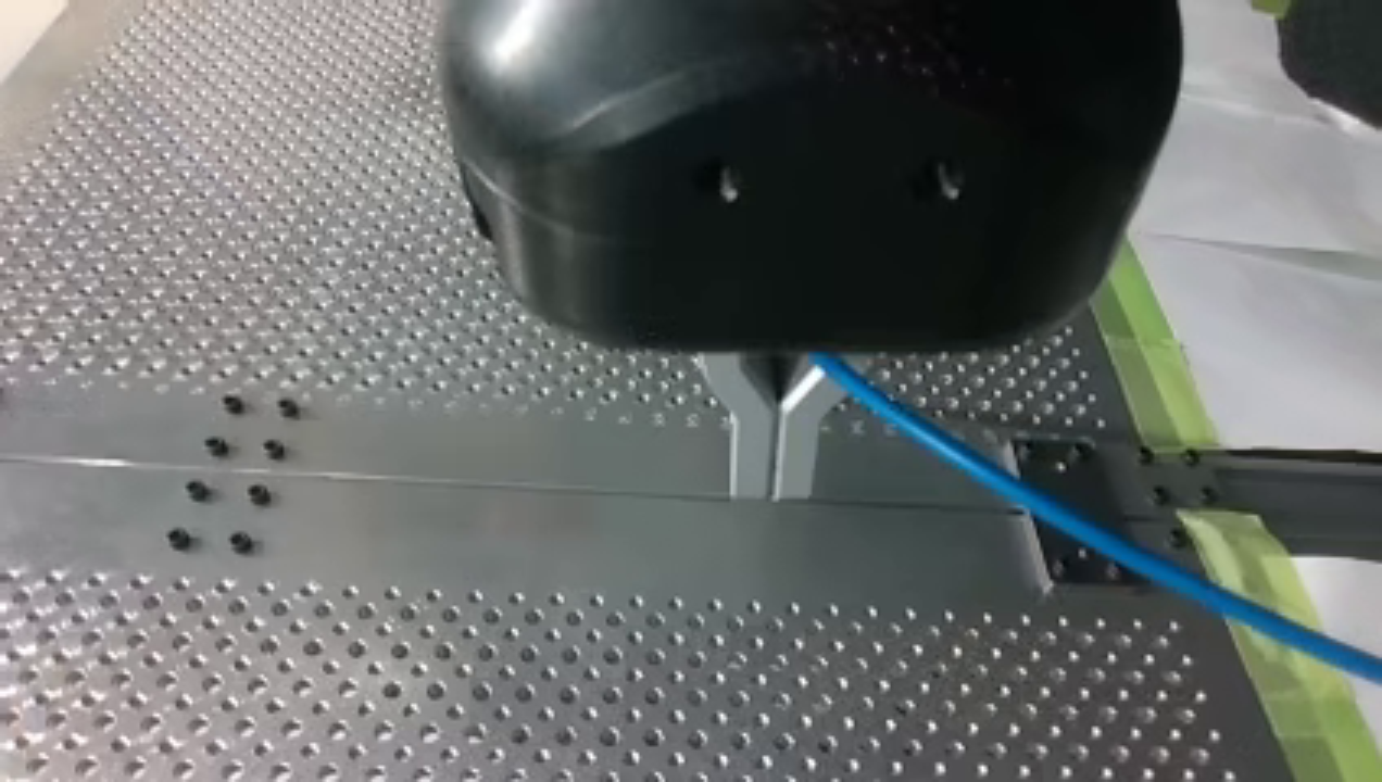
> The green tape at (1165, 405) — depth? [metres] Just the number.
0.625
